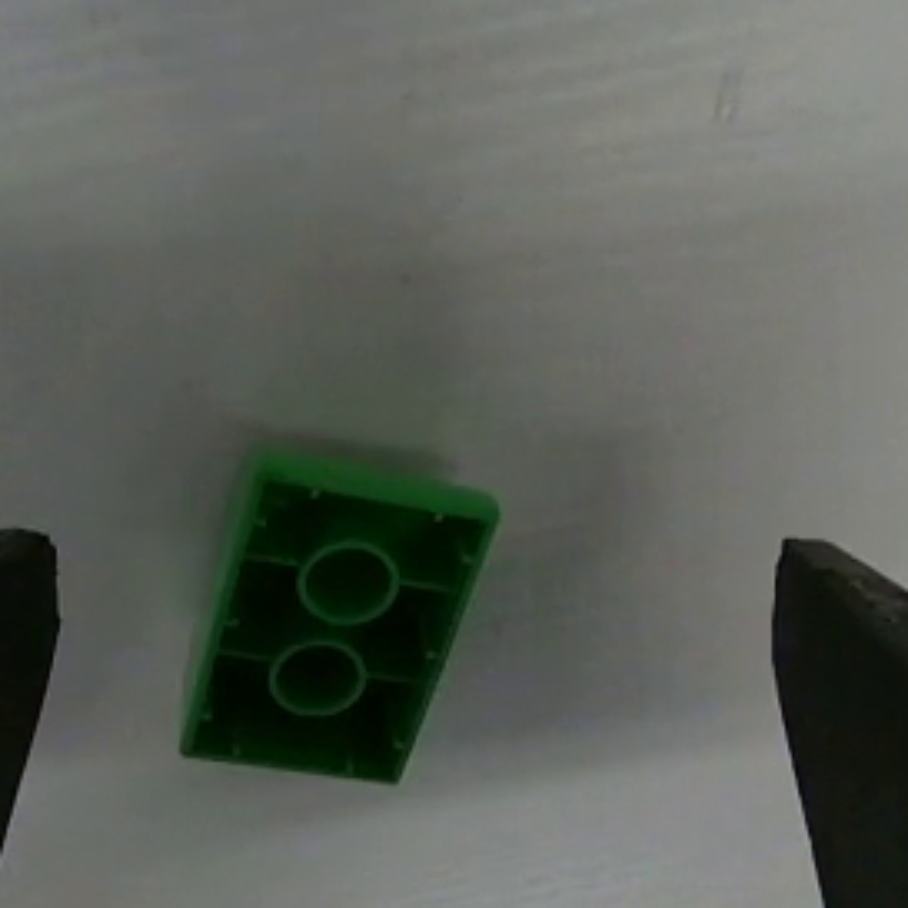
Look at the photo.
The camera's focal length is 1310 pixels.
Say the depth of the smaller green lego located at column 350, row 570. approximately 0.174 m
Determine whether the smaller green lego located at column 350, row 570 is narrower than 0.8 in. no
